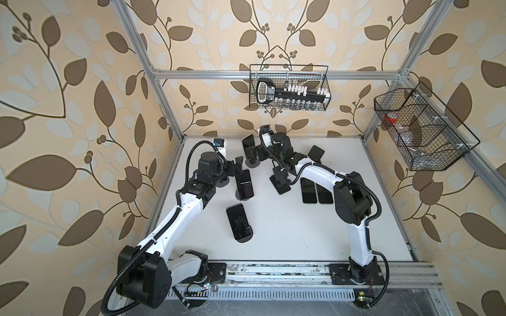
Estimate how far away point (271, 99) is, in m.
0.899
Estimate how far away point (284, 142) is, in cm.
71.1
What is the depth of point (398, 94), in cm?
95.0
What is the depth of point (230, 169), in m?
0.718
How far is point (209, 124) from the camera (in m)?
1.199
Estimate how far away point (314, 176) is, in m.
0.632
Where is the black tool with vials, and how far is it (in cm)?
(292, 95), 85.6 cm
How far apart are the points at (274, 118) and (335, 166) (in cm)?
44.5
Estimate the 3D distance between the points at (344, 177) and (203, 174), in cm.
42.6
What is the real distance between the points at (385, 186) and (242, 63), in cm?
98.4
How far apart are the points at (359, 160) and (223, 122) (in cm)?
83.1
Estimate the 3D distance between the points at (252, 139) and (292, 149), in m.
0.303
